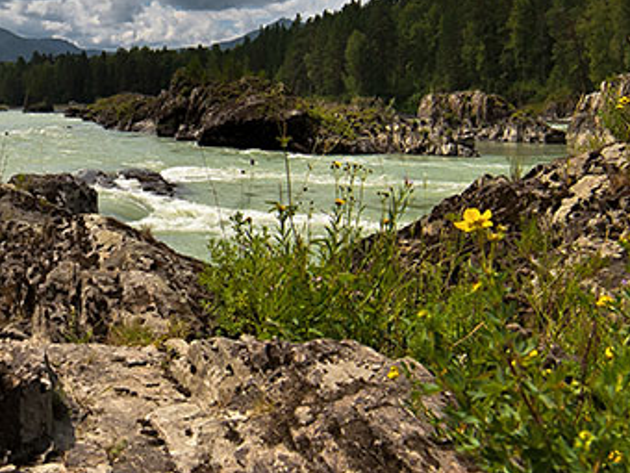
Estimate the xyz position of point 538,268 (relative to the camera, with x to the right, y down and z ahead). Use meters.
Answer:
(1.14, 0.13, 4.04)

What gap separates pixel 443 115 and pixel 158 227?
5416 centimetres

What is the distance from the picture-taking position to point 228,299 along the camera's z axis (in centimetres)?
528

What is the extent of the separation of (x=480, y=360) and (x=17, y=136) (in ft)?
171

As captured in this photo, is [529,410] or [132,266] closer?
[529,410]

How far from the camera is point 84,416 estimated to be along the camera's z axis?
3584 millimetres

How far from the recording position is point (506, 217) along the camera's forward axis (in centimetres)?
849

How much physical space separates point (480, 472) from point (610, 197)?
547cm

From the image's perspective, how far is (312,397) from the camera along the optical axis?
3.58 m

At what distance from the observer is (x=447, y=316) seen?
3982 mm

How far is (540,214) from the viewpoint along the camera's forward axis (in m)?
8.00

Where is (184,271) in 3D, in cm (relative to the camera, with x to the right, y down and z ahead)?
(-144, 35, 661)

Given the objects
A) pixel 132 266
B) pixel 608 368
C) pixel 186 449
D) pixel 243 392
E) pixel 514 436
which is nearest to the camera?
pixel 514 436

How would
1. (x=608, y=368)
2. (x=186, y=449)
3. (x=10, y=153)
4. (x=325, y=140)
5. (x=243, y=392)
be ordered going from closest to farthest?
(x=608, y=368), (x=186, y=449), (x=243, y=392), (x=325, y=140), (x=10, y=153)

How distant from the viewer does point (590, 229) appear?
290 inches

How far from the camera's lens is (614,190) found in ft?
25.7

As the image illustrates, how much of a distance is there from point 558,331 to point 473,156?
4392 cm

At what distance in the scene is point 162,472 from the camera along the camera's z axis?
3071mm

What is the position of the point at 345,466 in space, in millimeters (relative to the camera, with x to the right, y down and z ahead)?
(63, 992, 3120)

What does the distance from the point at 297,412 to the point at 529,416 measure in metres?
1.51

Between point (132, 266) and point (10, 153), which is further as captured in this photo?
point (10, 153)

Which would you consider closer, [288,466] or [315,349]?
[288,466]

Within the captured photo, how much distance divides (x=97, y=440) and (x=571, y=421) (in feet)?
7.19
